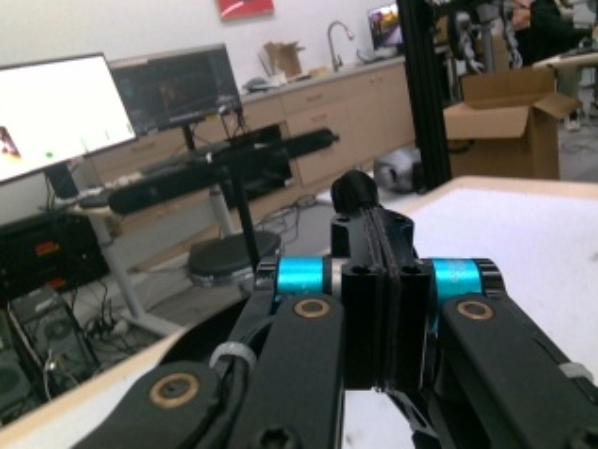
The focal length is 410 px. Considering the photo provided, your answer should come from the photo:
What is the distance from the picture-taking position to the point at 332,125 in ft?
10.496

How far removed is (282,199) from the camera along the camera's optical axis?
3082 mm

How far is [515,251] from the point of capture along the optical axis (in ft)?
1.543

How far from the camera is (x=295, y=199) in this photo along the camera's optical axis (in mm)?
3138

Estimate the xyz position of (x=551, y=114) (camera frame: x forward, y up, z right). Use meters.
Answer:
(1.796, 0.509, 1.164)

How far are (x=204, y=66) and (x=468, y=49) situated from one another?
2.516 metres

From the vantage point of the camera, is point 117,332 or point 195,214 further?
point 195,214

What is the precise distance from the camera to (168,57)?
182.3 cm

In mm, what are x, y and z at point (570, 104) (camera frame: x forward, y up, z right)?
(1861, 575, 1302)

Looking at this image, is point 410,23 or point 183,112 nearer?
point 410,23

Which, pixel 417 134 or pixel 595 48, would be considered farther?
pixel 595 48

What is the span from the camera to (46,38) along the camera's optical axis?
257.3 centimetres

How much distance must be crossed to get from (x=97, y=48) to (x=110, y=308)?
170.7 centimetres

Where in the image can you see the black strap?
(357, 191)

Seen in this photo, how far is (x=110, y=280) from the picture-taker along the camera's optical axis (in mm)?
2608

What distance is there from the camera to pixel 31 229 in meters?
2.439

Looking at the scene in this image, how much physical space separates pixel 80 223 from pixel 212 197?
3.293ft

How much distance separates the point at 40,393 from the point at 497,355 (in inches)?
63.25
